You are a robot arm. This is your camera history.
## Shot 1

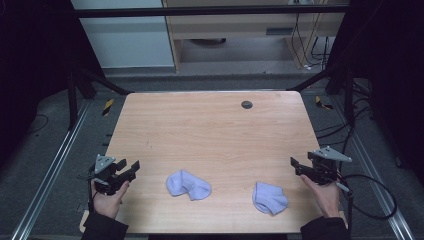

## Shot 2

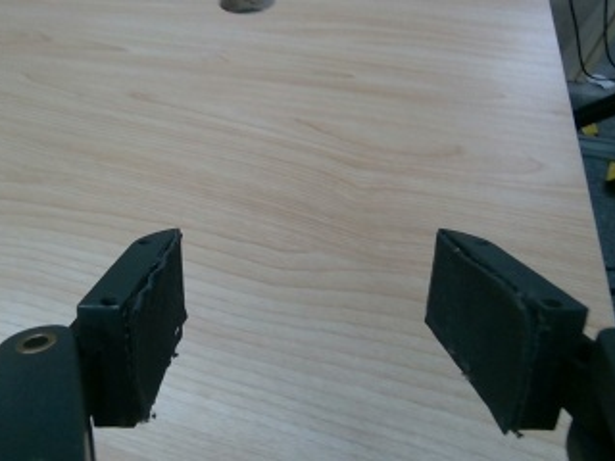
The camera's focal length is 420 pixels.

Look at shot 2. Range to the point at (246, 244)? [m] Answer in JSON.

{"result_m": 0.195}

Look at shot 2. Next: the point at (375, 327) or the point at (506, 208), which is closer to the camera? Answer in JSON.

{"result": "point at (375, 327)"}

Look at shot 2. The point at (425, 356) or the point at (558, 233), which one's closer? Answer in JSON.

{"result": "point at (425, 356)"}

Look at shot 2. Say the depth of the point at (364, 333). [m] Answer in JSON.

{"result_m": 0.170}

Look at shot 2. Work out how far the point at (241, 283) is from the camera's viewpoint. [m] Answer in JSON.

{"result_m": 0.182}

